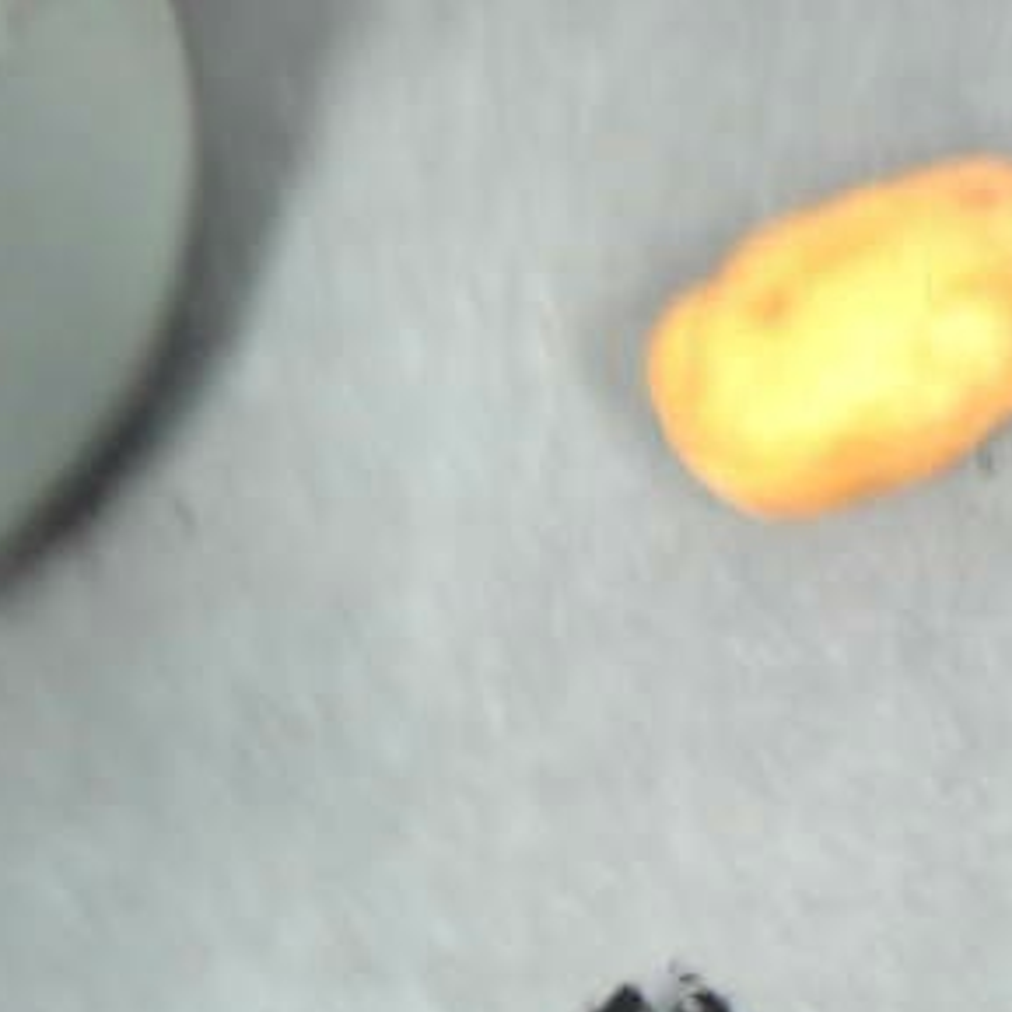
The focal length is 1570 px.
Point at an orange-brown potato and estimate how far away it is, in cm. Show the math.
Pixel: (887, 320)
Endpoints: (824, 205), (926, 473)
Span in the image = √((926 - 824)² + (473 - 205)²) = 287 px
Real span ≈ 5.8 cm
Depth = focal length · real span / span in the image = 1570 · 5.8 / 287 = 31.7 cm
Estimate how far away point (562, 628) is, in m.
0.369
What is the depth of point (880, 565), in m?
0.354
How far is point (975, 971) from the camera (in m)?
0.331
